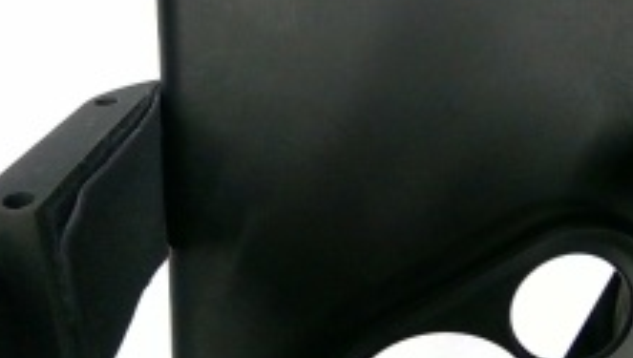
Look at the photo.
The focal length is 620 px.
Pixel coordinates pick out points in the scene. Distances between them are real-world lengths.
Euclidean distance the spot at pixel (x=594, y=230) to the spot at pixel (x=161, y=181) - 2.4 inches.
the spot at pixel (x=161, y=181) depth value - 3.5 inches.
greater camera distance (the spot at pixel (x=101, y=90), the spot at pixel (x=551, y=90)) - The spot at pixel (x=101, y=90).
camera range to the spot at pixel (x=284, y=179) - 3.4 inches.
the spot at pixel (x=471, y=233) depth estimate - 3.4 inches.
the spot at pixel (x=594, y=230) distance from lens - 3.3 inches.
the spot at pixel (x=574, y=61) camera distance - 3.1 inches.
